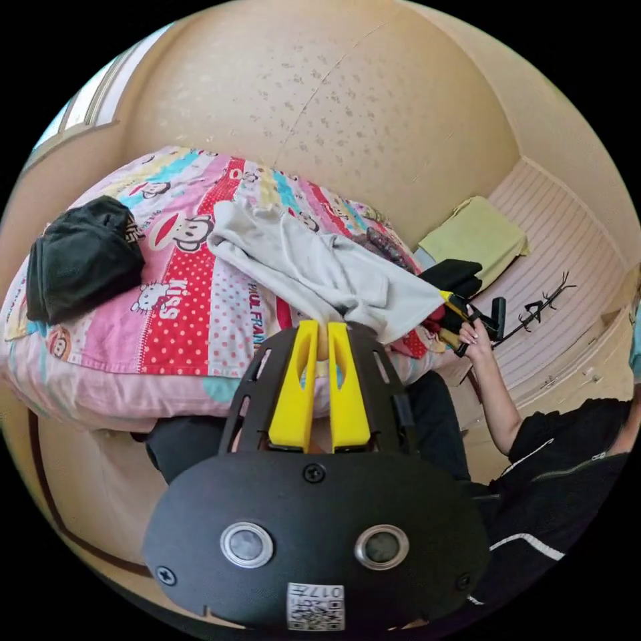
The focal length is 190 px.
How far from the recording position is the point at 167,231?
1.221 feet

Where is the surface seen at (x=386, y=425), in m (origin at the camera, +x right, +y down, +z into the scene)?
(0.025, 0.038, 0.065)

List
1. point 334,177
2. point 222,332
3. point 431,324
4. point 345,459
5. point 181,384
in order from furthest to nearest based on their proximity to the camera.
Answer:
point 334,177, point 431,324, point 222,332, point 181,384, point 345,459

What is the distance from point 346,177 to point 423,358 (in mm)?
1640

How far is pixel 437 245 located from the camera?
79.06 inches

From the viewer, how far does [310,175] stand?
1299mm

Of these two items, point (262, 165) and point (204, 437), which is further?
point (262, 165)

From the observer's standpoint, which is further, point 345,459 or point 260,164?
point 260,164

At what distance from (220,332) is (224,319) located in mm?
29

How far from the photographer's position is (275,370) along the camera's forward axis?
8.6 centimetres

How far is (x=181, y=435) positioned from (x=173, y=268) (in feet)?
1.121

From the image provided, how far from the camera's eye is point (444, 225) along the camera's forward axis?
191.9 centimetres

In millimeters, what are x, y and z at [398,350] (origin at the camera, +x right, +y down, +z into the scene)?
(231, 72, 547)

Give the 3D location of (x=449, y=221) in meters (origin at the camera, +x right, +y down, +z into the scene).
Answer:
(1.608, -1.355, 1.869)

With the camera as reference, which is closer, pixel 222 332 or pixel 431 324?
pixel 222 332

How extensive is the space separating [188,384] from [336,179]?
5.996 feet

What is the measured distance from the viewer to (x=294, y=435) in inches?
2.43

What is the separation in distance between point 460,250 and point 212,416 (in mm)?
2622

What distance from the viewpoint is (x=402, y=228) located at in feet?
6.458

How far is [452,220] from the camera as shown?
183.7 cm

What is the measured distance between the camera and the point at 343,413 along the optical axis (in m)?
0.070

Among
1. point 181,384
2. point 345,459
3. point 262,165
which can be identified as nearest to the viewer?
point 345,459

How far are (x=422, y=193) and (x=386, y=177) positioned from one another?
51.9cm
